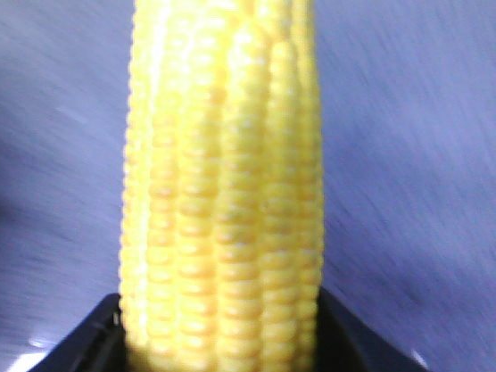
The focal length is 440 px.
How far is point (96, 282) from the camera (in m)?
0.25
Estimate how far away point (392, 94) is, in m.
0.26
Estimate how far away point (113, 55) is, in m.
0.27
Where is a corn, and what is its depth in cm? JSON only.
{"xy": [223, 222], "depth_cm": 8.5}
